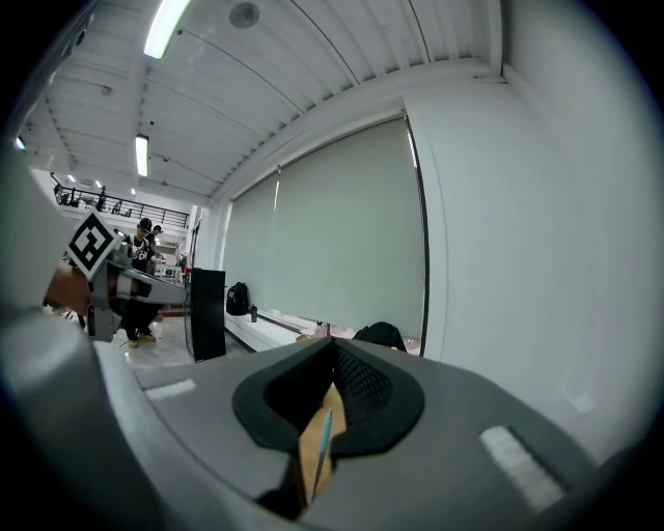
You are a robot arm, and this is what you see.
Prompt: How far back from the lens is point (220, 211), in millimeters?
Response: Its depth is about 2860 millimeters.

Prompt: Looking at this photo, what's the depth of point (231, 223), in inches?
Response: Roughly 109.4 inches from the viewpoint.

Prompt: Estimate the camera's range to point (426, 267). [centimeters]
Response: Depth: 96.7 centimeters.

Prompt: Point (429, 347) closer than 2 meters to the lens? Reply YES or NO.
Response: YES.

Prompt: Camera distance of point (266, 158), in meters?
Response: I'd say 1.846 meters.

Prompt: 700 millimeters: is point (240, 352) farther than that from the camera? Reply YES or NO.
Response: YES.

